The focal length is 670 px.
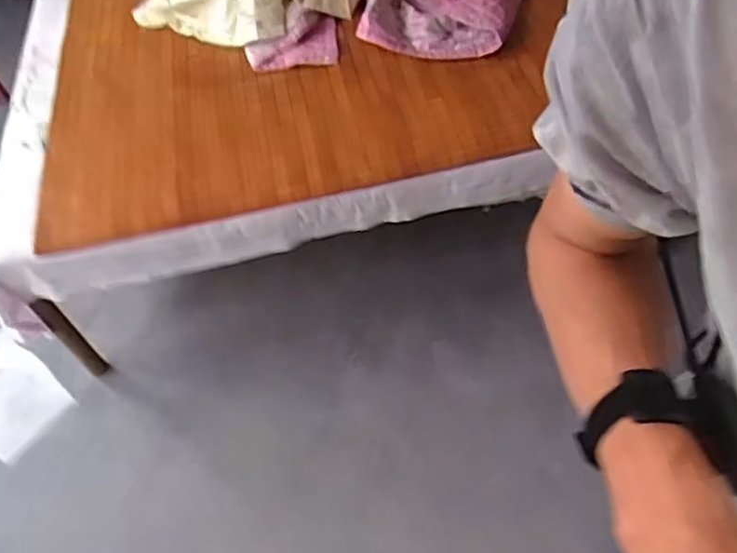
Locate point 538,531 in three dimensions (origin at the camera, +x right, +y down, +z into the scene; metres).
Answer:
(0.367, 0.549, 1.451)

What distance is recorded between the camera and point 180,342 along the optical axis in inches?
74.01

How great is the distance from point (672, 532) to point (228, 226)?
45.85 inches

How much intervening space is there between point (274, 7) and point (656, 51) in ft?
5.100

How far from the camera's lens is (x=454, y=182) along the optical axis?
1398 mm

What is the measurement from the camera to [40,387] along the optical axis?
1.916 m

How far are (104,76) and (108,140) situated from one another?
252mm

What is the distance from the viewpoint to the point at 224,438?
1.661 meters

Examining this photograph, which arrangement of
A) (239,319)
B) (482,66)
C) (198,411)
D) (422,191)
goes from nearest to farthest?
(422,191) < (482,66) < (198,411) < (239,319)

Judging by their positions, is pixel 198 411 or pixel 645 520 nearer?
pixel 645 520

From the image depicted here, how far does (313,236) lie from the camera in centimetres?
145.4

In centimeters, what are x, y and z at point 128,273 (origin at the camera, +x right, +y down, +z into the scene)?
(-49.3, -0.7, 138.9)

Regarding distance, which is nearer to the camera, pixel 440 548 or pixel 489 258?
pixel 440 548

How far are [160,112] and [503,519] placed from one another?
1.227 meters

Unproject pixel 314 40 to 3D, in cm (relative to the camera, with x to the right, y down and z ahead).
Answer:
(-13.4, -58.1, 166.0)

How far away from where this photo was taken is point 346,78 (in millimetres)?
1581

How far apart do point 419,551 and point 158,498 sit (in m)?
0.627

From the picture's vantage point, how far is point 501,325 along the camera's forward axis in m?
1.669

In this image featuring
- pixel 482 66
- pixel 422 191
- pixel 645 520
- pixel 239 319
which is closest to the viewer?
pixel 645 520

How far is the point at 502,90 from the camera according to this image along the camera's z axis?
1.533 metres

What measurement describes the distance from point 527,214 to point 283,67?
28.74 inches

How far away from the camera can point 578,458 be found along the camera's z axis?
148.0 cm

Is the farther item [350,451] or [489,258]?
[489,258]
